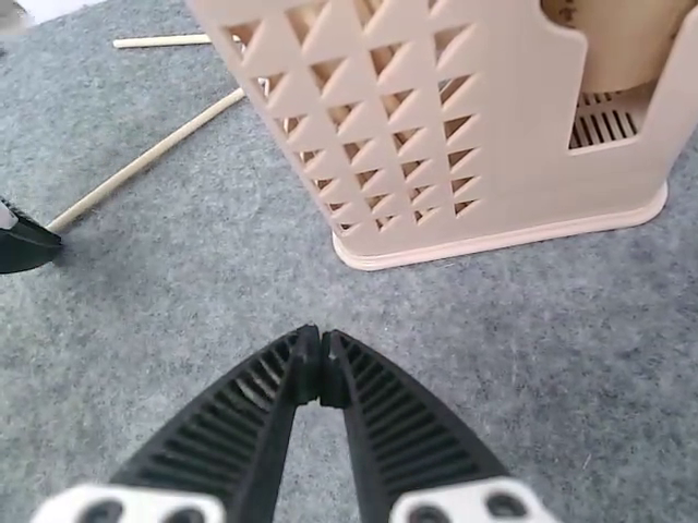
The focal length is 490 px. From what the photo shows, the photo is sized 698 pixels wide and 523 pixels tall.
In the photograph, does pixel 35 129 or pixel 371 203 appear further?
pixel 35 129

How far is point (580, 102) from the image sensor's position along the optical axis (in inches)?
6.86

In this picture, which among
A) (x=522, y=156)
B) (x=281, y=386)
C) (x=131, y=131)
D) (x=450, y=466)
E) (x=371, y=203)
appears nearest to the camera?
(x=450, y=466)

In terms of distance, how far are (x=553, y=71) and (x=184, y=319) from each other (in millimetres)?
191

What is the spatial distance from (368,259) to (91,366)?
0.145m

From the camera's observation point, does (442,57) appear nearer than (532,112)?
Yes

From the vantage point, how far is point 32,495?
0.217 m

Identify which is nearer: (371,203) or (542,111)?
(542,111)

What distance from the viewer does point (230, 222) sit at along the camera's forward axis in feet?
0.853

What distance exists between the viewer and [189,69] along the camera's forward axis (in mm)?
331

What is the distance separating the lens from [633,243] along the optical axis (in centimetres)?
20.2

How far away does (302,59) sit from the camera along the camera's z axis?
0.406 ft

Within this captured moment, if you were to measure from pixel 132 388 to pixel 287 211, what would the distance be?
0.365 feet

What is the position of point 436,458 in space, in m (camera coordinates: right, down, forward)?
(0.014, 0.034, 0.087)

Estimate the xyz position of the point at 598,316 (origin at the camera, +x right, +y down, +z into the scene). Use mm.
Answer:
(93, 21, 192)

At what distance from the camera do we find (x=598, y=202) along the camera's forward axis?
0.193m

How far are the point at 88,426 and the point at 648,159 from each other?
0.839 feet

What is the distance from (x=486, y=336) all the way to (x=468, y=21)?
0.123m

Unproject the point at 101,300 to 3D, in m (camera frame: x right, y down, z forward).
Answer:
(-0.134, 0.020, 0.257)

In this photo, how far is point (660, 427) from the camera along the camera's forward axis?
170 millimetres

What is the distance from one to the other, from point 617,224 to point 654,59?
0.267 feet

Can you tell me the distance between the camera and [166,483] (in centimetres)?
8.0

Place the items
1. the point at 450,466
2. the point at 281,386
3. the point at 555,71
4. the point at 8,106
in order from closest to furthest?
the point at 450,466 < the point at 281,386 < the point at 555,71 < the point at 8,106
